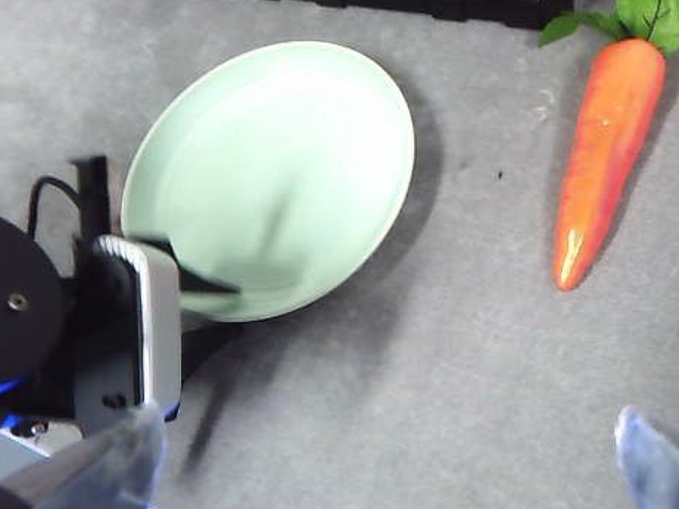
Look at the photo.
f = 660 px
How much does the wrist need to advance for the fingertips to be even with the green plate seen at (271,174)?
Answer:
32.6 centimetres
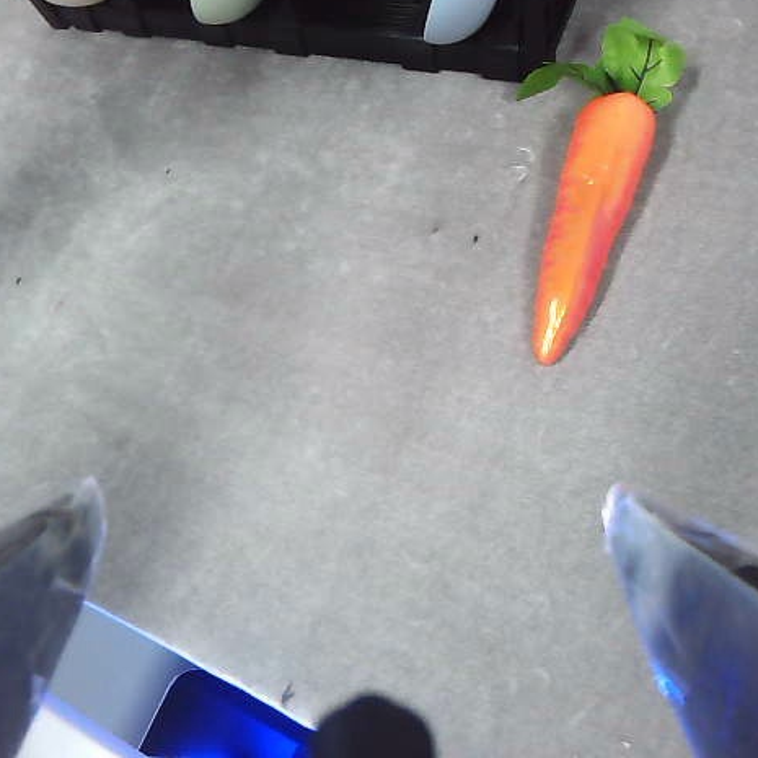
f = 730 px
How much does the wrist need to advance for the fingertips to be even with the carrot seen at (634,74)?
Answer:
29.1 centimetres
